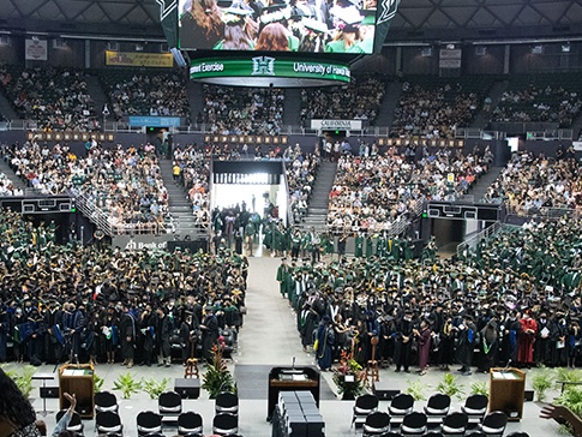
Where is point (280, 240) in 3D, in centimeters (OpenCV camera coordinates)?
(-49, 101, 3617)

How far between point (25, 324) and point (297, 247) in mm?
18096

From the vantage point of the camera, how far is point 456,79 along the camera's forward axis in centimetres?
5301

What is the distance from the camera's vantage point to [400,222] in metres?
39.1

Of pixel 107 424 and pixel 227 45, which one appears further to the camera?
pixel 227 45

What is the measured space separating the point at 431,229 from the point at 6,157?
2232 centimetres

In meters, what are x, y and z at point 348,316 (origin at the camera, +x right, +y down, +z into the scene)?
(1.44, 2.45, 20.08)

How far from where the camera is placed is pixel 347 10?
32635 millimetres

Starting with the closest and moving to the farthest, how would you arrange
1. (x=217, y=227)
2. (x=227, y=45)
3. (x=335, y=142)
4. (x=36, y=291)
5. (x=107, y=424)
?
(x=107, y=424)
(x=36, y=291)
(x=227, y=45)
(x=217, y=227)
(x=335, y=142)

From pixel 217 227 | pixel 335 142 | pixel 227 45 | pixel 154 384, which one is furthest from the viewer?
pixel 335 142

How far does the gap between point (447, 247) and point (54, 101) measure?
82.6 ft

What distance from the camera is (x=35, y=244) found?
30.1 m

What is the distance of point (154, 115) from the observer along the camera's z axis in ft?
157

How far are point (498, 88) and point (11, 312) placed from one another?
39886 mm

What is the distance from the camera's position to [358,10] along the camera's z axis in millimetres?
32753

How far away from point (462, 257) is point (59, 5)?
105 feet

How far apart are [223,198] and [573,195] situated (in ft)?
57.5

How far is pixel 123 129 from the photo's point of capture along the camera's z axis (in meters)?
46.3

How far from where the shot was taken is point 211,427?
44.7 ft

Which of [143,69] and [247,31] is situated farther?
[143,69]

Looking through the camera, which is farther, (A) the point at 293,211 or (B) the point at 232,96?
(B) the point at 232,96

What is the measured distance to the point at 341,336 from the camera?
1916cm

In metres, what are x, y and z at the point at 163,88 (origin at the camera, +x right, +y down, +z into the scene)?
(-8.22, -8.40, 51.60)
